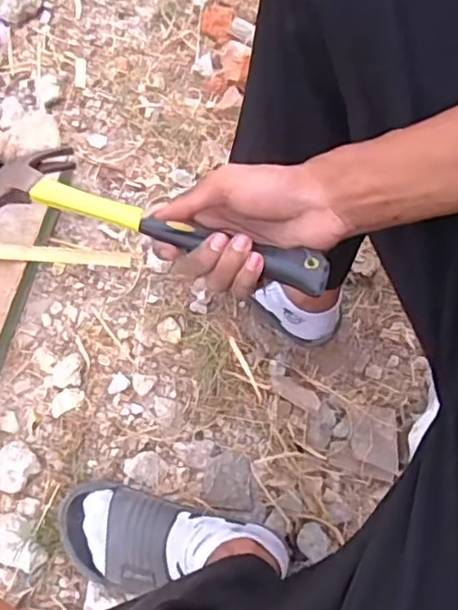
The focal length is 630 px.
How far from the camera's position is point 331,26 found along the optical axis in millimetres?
482

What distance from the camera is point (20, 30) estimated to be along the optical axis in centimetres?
88.5

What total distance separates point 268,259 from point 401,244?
0.136m

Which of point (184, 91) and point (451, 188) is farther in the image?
point (184, 91)

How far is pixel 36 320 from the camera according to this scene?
78.4cm

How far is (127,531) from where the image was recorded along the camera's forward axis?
2.202ft

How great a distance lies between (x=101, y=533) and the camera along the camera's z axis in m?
0.669

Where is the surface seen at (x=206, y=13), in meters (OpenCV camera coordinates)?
(-0.036, -0.424, 0.895)

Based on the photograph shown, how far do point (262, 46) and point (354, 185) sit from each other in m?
0.160

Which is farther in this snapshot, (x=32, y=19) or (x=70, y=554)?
(x=32, y=19)

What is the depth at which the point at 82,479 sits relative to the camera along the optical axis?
0.729 m

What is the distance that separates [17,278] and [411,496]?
1.664ft

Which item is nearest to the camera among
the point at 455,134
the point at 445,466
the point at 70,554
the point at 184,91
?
the point at 455,134

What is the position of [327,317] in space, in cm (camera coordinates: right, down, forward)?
(11.1, 1.4, 73.6)

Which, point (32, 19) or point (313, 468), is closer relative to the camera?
point (313, 468)

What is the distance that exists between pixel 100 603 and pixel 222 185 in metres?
0.502

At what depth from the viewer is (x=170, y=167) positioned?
837 mm

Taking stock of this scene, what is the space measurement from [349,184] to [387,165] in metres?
0.026

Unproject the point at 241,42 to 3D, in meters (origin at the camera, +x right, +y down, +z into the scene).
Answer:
(0.014, -0.369, 0.872)

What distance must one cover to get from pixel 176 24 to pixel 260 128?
45.4 centimetres

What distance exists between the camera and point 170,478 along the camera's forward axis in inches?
29.21

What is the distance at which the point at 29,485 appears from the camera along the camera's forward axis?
0.721 m

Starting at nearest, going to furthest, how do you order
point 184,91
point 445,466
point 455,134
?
point 455,134 → point 445,466 → point 184,91
